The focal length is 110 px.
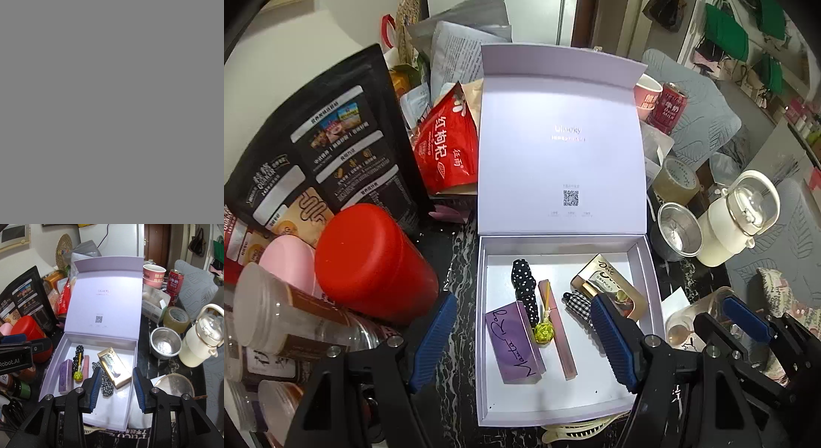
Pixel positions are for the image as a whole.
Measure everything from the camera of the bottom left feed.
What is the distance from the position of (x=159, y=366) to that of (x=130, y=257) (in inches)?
12.90

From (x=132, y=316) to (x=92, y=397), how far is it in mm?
233

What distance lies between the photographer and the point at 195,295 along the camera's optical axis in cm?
36.9

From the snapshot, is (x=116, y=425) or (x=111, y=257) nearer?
(x=116, y=425)

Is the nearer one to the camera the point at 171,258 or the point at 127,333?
the point at 127,333

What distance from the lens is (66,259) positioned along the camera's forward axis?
1.321ft

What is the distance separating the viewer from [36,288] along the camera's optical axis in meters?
0.249

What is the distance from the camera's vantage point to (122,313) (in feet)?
0.910

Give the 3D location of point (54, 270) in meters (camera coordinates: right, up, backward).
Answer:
(-0.282, 0.320, -0.388)

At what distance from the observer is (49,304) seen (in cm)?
31.0

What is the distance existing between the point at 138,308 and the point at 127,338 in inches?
3.39

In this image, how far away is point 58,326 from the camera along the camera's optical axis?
1.226 ft

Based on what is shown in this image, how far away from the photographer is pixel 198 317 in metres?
0.196

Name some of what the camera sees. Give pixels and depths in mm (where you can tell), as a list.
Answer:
- steel bowl [165, 344]: 302 mm
- glass bowl [173, 384]
- yellow-green lollipop [78, 375]: 252 mm
- cream kettle [204, 341]: 171 mm
- checked hair tie [107, 387]
- gold chocolate box [114, 368]: 243 mm

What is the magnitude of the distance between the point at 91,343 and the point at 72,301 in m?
0.150

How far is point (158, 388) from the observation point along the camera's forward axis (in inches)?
2.90

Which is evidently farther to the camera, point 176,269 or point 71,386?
point 176,269

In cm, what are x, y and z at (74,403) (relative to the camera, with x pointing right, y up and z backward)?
(-2.7, -4.7, -6.1)
